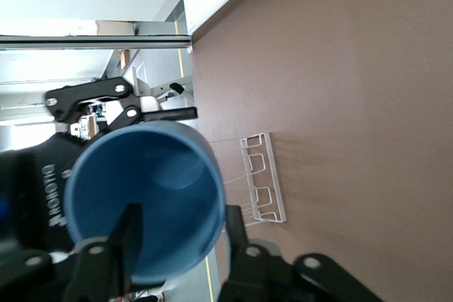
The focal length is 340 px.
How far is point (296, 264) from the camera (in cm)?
10.8
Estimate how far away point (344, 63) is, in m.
0.639
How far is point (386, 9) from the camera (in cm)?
54.9
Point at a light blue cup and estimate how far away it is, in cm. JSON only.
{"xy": [158, 165], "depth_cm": 21.4}
